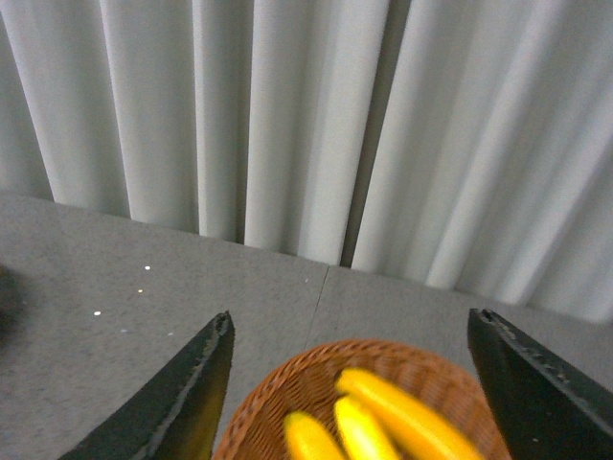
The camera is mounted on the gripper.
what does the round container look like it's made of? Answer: woven wicker or something similar
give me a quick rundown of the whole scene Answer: A brown woven basket with yellow banana-like items sits on a dark grey surface, between two dark gripper fingers at the bottom of the frame. Behind it hangs a pale grey pleated curtain. A dark object is partly cut off at the left edge, and there are a few small light specks on the surface.
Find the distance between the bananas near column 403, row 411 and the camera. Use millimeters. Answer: about 333 millimeters
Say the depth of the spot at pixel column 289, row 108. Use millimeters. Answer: about 505 millimeters
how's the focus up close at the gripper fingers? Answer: soft, a bit blurry
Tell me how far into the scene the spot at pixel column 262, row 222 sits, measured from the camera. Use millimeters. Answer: about 587 millimeters
